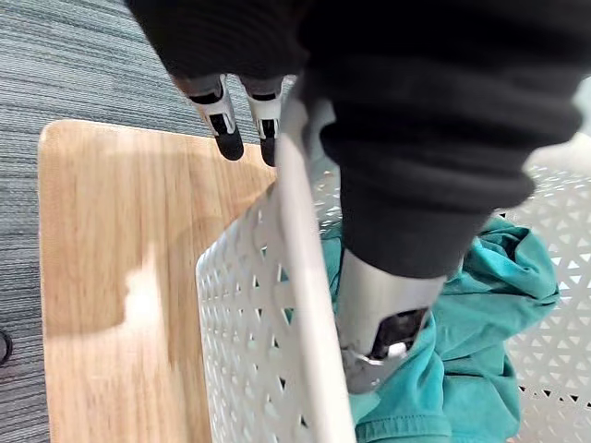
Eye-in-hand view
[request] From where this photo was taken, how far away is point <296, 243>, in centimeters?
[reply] ~6.7 cm
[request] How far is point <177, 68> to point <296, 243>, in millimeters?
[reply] ~58 mm
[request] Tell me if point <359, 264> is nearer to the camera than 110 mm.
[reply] yes
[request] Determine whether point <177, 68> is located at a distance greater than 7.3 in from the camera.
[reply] no
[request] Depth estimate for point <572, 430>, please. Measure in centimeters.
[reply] ~21.5 cm
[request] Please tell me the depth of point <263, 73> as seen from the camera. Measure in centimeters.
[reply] ~6.8 cm
